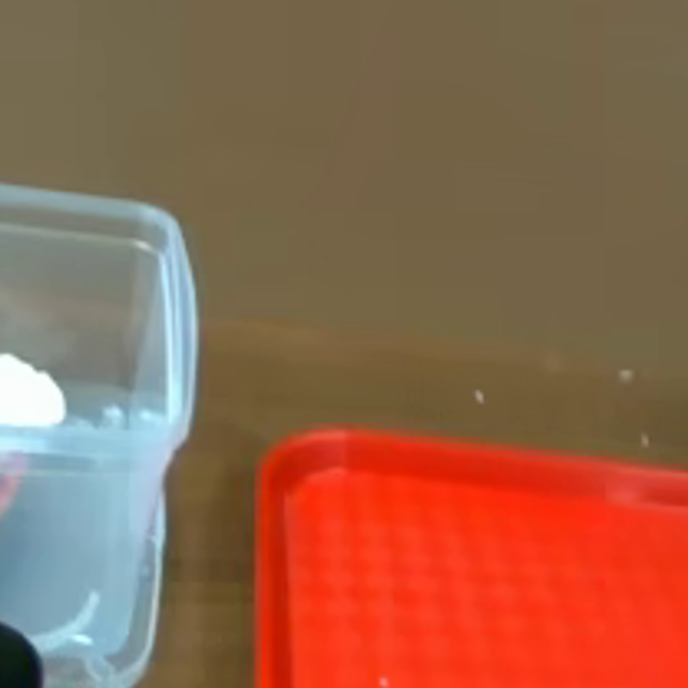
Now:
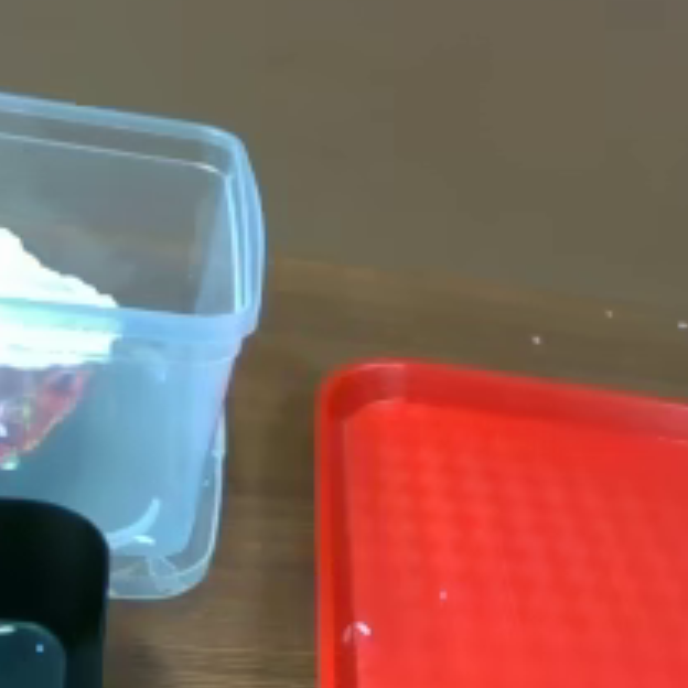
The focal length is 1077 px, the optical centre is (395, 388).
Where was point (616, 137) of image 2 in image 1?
[555, 192]
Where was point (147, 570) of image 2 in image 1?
[84, 671]
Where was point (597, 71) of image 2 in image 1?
[534, 128]
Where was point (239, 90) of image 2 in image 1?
[177, 153]
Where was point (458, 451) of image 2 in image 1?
[399, 523]
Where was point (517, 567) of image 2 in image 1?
[458, 647]
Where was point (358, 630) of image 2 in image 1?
out of view
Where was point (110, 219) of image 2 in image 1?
[45, 299]
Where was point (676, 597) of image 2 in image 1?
[615, 671]
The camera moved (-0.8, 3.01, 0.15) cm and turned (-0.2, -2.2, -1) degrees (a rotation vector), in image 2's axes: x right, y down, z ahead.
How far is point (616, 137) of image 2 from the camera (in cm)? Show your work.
Match in image 1: (555, 192)
Lens distortion: small
With the camera's turn undone = (555, 192) rotated by (0.2, 2.2, 1) degrees = (601, 190)
Parallax in y = 190 - 137 = 53 px
Pixels from centre = 190 - 388 = -198 px
Depth = (focal length · move down - pixels from centre · move ahead) / parallax = (1077 · 3.01 - (-198) · 0.15) / 53 = (3241.77 - (-29.7)) / 53 = 3271.47 / 53 = 61.7 cm
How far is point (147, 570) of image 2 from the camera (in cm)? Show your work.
Match in image 1: (84, 671)
Lens distortion: small
With the camera's turn undone = (84, 671) rotated by (0.2, 2.2, 1) degrees = (124, 659)
Parallax in y = 659 - 570 = 89 px
Pixels from centre = 659 - 388 = 271 px
Depth = (focal length · move down - pixels from centre · move ahead) / parallax = (1077 · 3.01 - 271 · 0.15) / 89 = (3241.77 - 40.65) / 89 = 3201.12 / 89 = 36.0 cm
